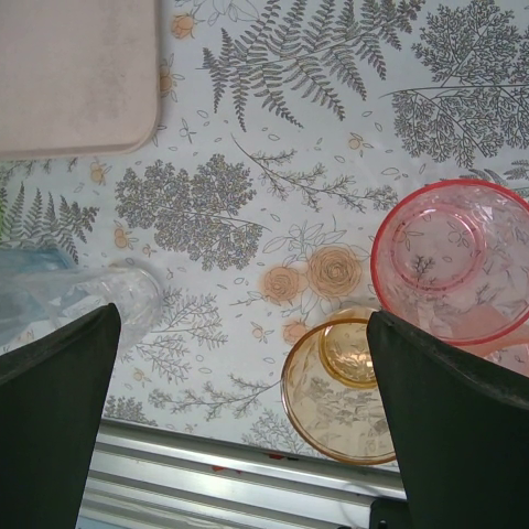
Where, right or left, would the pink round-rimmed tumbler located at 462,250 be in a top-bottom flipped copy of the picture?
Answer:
Right.
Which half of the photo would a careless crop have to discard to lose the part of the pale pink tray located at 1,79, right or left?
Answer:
Left.
